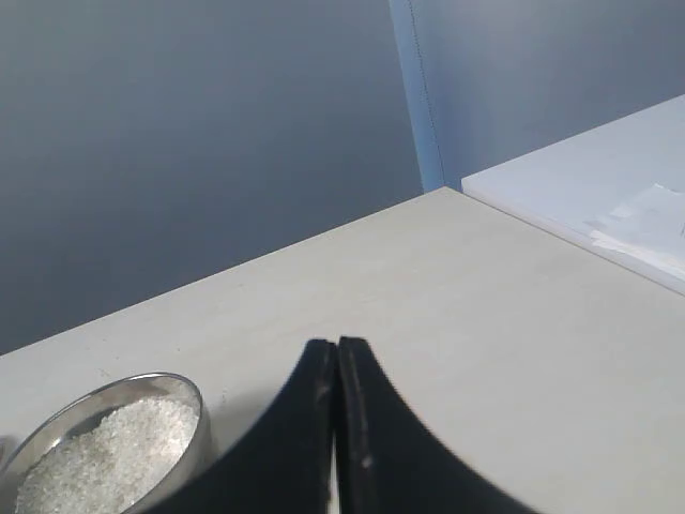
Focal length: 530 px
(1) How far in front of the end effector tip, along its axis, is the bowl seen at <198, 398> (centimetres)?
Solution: 19.4 cm
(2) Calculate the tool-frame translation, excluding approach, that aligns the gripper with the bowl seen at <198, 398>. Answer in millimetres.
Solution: 92 mm left; 155 mm down
